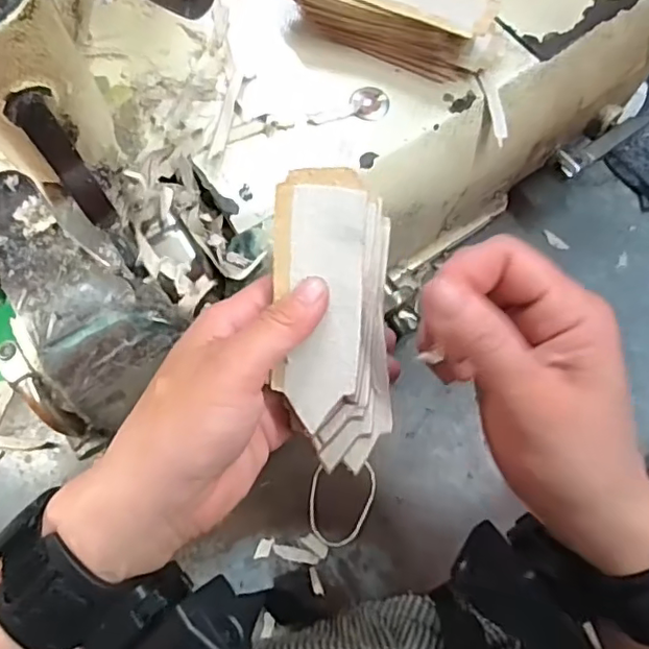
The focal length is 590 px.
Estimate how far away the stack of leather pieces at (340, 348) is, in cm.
25.5
